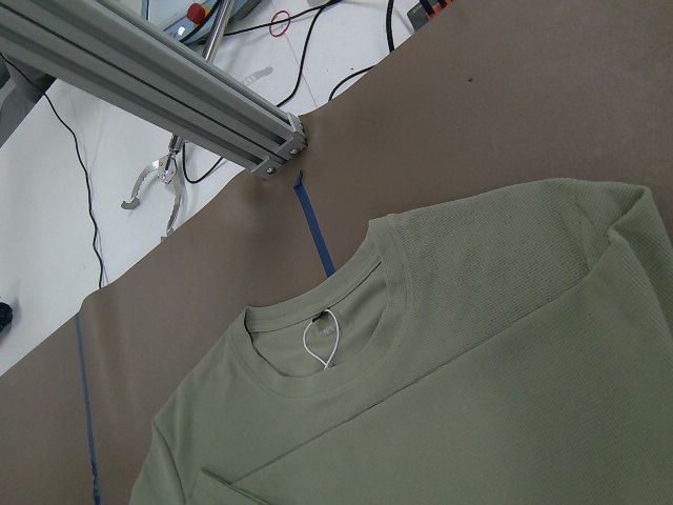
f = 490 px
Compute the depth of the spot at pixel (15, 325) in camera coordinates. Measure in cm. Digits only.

98.4

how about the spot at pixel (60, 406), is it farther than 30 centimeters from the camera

Yes.

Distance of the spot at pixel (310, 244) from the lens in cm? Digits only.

46.3

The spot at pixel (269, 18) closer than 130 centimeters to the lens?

Yes.

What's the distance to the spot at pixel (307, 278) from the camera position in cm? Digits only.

45.7

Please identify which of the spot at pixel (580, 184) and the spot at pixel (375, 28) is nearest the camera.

spot at pixel (580, 184)

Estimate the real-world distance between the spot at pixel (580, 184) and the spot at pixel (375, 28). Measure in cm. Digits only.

37.6

